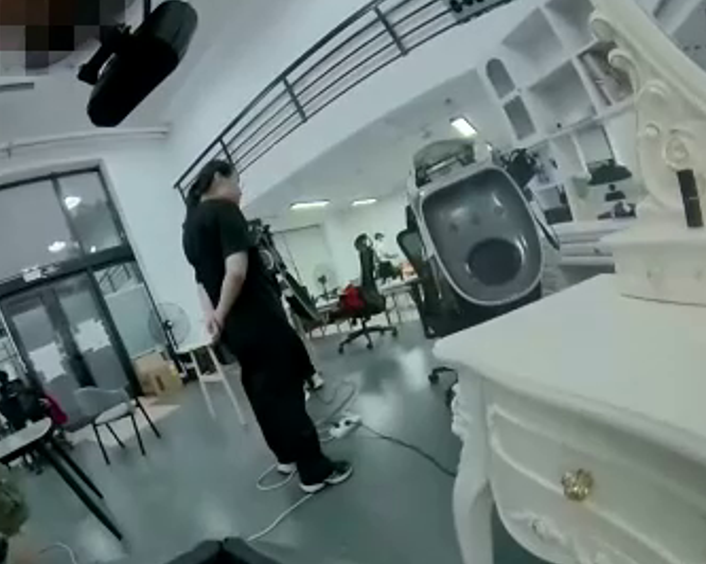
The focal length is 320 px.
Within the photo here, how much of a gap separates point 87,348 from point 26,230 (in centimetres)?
225.3

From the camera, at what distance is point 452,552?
0.847m

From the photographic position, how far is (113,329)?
412.2 centimetres

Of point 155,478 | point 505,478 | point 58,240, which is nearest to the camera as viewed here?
point 505,478

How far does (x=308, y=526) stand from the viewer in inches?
41.68

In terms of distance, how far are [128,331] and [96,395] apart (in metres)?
2.928

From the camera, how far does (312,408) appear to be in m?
2.263

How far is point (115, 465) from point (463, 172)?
3019mm

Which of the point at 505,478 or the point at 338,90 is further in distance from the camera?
the point at 338,90

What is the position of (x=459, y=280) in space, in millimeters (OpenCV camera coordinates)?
(326, -10, 1068)

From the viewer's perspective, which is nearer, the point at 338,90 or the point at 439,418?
the point at 439,418

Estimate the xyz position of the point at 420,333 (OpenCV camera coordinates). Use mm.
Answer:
(698, 504, 3434)

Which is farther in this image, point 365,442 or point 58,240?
point 58,240

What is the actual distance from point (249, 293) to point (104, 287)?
4.588m

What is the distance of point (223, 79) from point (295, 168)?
1.984 m

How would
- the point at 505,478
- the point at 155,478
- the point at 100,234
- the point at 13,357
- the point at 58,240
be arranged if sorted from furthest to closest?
the point at 100,234 > the point at 58,240 > the point at 13,357 > the point at 155,478 > the point at 505,478

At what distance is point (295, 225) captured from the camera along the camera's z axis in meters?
5.925

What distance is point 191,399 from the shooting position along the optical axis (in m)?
3.295

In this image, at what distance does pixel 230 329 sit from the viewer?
1.244 m

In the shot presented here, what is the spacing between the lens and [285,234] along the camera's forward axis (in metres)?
5.625

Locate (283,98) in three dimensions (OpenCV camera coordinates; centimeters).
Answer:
(-77.8, -254.4, 437.7)

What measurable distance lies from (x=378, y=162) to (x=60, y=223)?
507.9 centimetres

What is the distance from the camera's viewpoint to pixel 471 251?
1.104m
